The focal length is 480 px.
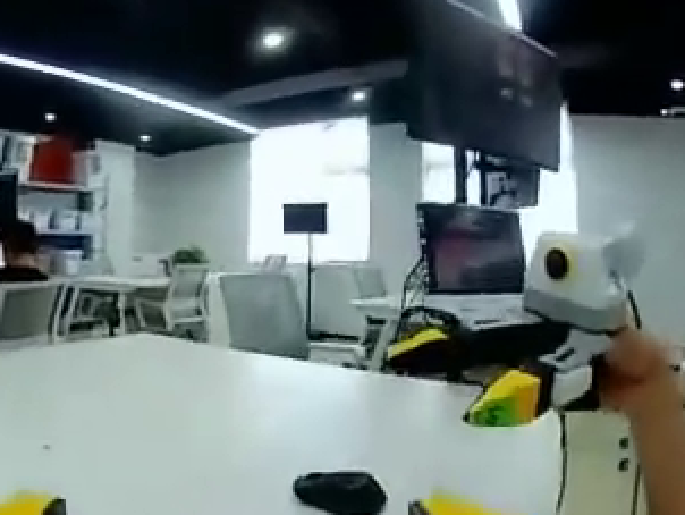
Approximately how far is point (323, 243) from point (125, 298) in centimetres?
261.6

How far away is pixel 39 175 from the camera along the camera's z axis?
15.135 feet

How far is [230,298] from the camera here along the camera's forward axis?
2.008 metres

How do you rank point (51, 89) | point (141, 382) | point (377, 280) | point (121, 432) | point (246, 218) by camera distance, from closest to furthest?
1. point (121, 432)
2. point (141, 382)
3. point (377, 280)
4. point (51, 89)
5. point (246, 218)

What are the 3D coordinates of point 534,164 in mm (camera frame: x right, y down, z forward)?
(524, -246, 1197)

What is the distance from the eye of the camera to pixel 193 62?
4131 millimetres

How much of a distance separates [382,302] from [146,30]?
2872mm

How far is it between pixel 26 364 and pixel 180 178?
563.3 centimetres

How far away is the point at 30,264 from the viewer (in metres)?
1.831

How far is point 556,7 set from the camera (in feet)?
9.598

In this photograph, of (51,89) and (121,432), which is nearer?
(121,432)

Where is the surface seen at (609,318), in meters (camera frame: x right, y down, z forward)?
(0.190, 0.039, 0.296)

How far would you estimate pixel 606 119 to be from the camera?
164.85 inches

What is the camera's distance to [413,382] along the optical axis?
0.979 m

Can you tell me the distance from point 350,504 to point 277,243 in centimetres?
561.7

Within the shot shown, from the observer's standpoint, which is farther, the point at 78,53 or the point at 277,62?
the point at 277,62

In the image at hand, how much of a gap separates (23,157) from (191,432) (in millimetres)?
5094

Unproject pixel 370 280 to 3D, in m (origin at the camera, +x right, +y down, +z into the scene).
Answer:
(0.192, 0.151, 3.214)

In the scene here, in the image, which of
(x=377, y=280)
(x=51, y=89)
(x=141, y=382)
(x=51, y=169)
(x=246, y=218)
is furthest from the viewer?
(x=246, y=218)

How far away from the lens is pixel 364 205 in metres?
5.595

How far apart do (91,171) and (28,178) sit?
0.883m

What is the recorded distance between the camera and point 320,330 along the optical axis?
565.6 centimetres

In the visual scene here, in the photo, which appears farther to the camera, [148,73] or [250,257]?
[250,257]
